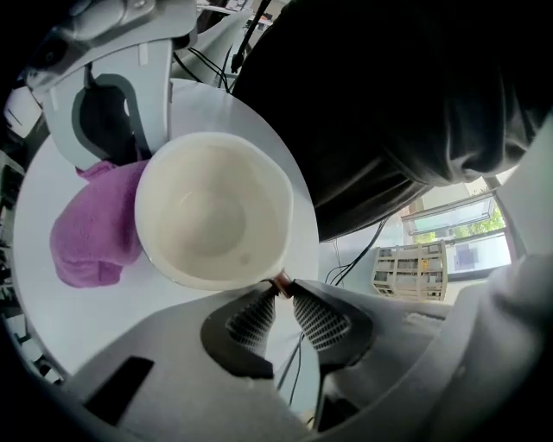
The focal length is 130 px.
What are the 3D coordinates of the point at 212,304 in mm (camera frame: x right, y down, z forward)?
(-39, 50, 63)

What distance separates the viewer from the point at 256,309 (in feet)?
0.26

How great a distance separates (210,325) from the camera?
0.04 m

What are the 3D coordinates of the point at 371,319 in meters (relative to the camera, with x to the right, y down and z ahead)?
(0.042, 0.046, 0.043)

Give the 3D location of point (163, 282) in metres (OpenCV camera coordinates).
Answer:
(-0.116, 0.064, 0.097)

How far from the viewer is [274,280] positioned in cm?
10.2

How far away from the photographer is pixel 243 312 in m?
0.07

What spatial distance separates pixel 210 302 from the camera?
0.210ft

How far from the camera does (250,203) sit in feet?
0.40

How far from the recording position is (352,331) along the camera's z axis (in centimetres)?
4.3

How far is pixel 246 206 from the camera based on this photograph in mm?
123

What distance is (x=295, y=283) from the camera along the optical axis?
0.332ft

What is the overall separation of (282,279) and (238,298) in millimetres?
41
